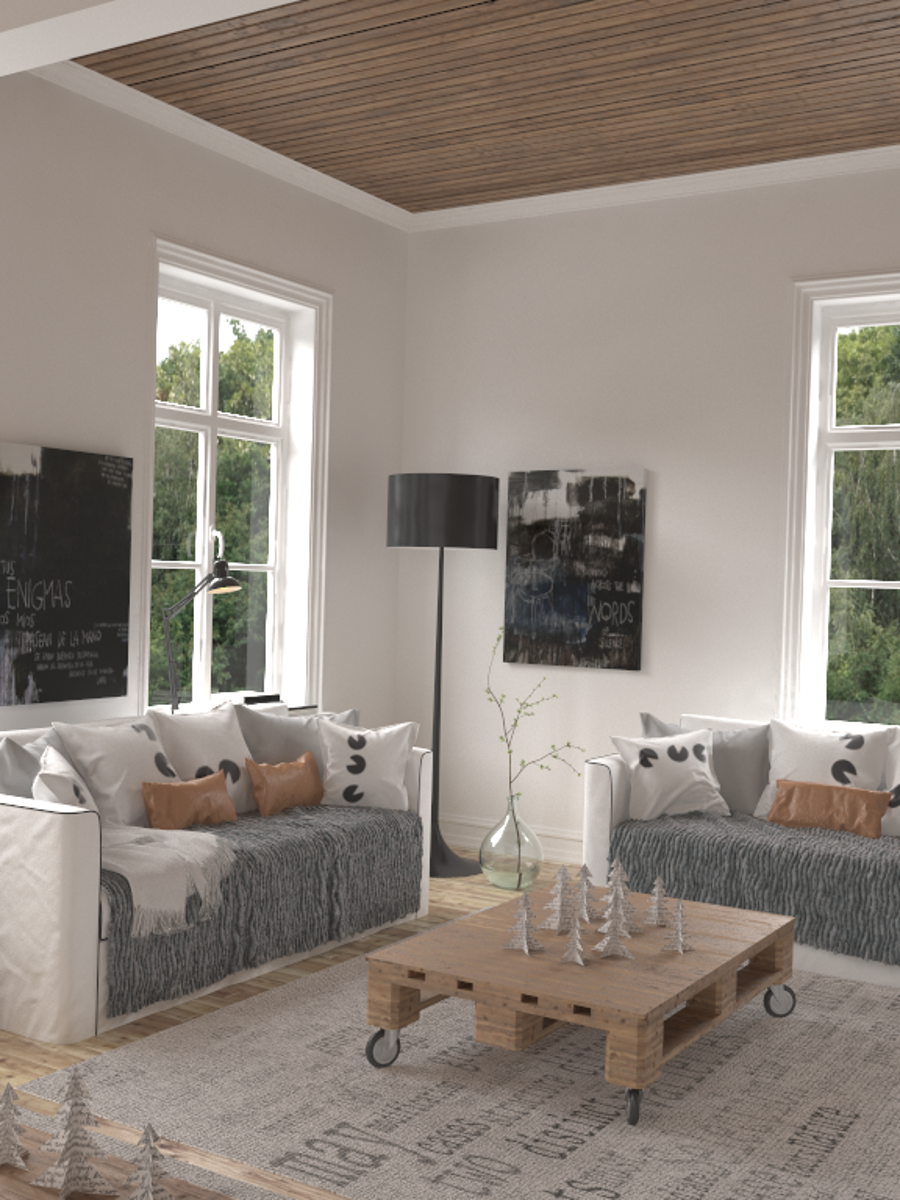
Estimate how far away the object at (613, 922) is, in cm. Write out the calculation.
Edge pixels: (615, 892), (623, 959)
Real size ≈ 18.2 cm
Size in the image = sqrt((623 - 615)^2 + (959 - 892)^2) = 67 px
Focal length ≈ 1390 px
Depth = focal length * real size / size in the image = 1390 * 18.2 / 67 = 377.6 cm
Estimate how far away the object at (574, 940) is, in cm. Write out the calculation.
Edge pixels: (576, 916), (568, 962)
Real size ≈ 12.2 cm
Size in the image = sqrt((576 - 568)^2 + (962 - 916)^2) = 47 px
Depth = focal length * real size / size in the image = 1390 * 12.2 / 47 = 360.8 cm
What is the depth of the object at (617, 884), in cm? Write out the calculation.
Edge pixels: (613, 860), (632, 922)
Real size ≈ 19.6 cm
Size in the image = sqrt((632 - 613)^2 + (922 - 860)^2) = 65 px
Depth = focal length * real size / size in the image = 1390 * 19.6 / 65 = 419.1 cm
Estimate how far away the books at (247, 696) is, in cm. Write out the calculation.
Edge pixels: (212, 695), (280, 699)
Real size ≈ 29.8 cm
Size in the image = sqrt((280 - 212)^2 + (699 - 695)^2) = 68 px
Depth = focal length * real size / size in the image = 1390 * 29.8 / 68 = 609.1 cm
